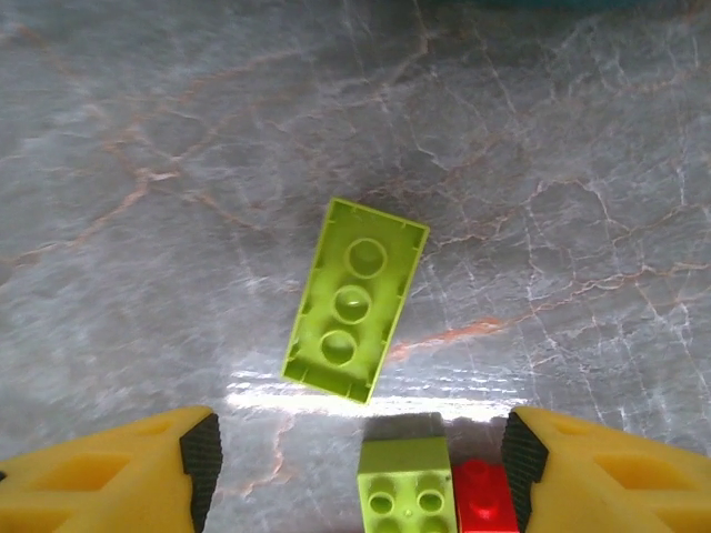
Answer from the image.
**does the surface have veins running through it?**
yes, it does

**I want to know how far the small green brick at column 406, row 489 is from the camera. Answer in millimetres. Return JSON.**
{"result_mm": 144}

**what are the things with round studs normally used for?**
snapping together to build toys

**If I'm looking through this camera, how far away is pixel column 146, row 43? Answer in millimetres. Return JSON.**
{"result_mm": 144}

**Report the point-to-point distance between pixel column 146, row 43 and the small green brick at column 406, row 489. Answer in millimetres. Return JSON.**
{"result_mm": 172}

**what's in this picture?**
a lime green toy brick lies upside down on a grey marbled surface, with another green brick and a red one near the bottom between two yellow gripper fingers.

